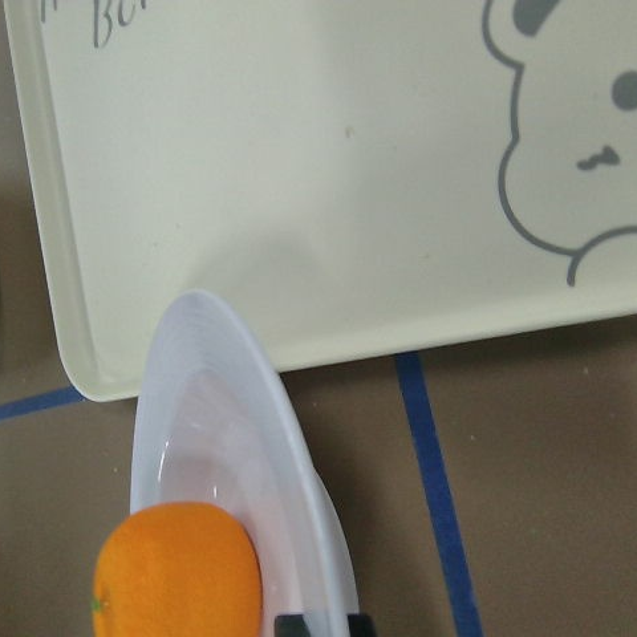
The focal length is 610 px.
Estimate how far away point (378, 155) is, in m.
0.22
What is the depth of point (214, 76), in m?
0.27
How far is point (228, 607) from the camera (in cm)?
21.1
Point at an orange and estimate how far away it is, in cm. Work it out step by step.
Pixel: (177, 569)
Opposite edges: (96, 569), (258, 569)
Size in the image = 258 - 96 = 162 px
Real size ≈ 5.7 cm
Distance = focal length × real size / size in the image = 610 × 5.7 / 162 = 21.5 cm
